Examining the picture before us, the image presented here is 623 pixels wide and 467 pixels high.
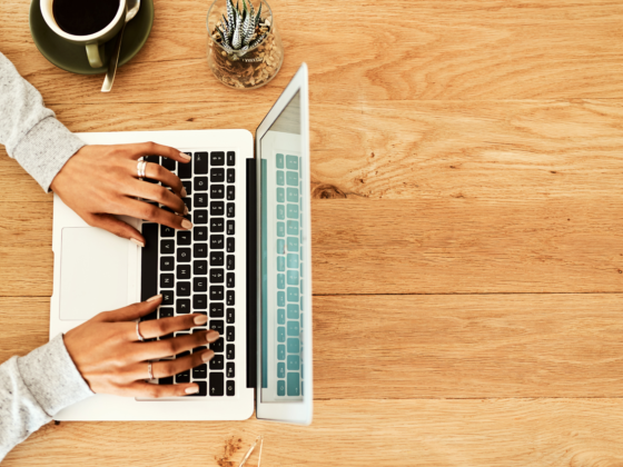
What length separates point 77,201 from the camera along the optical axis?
32.5 inches

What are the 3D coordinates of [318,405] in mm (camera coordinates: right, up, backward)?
(12, -267, -826)

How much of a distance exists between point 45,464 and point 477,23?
0.98 meters

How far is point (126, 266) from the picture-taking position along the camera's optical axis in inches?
32.7

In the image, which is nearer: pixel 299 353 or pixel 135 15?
pixel 299 353

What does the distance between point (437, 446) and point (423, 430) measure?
3 centimetres

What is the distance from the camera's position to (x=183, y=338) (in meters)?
0.77

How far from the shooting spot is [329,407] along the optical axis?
2.71 ft

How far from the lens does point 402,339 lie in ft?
2.75

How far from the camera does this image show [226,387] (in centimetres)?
81

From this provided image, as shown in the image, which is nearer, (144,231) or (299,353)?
(299,353)

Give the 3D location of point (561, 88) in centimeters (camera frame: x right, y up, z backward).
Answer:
(42, 24, -87)

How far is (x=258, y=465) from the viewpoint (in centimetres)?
82

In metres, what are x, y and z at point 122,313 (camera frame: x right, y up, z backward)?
(-0.28, -0.12, -0.80)

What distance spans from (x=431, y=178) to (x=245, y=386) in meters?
0.44

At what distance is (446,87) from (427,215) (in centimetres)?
22

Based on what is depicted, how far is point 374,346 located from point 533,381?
257 millimetres

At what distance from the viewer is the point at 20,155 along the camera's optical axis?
83 centimetres

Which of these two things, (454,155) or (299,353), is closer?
(299,353)

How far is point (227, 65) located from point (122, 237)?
31cm

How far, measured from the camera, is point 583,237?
2.80 feet
